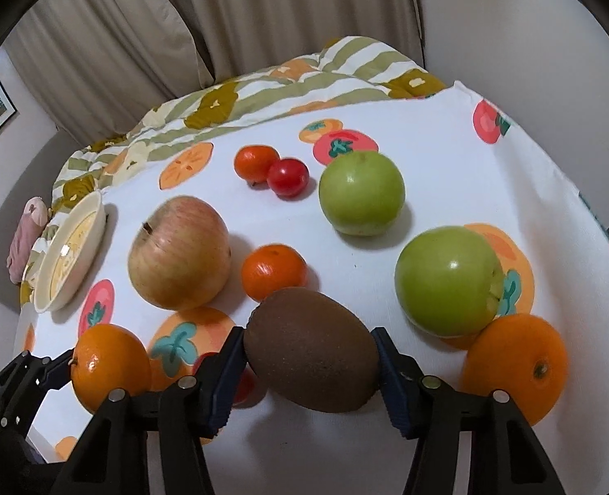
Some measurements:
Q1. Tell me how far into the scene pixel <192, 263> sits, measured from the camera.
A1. 12.4 cm

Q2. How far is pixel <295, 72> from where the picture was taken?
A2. 82.3 cm

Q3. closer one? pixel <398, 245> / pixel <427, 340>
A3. pixel <427, 340>

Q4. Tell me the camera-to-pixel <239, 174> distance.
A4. 20.5 cm

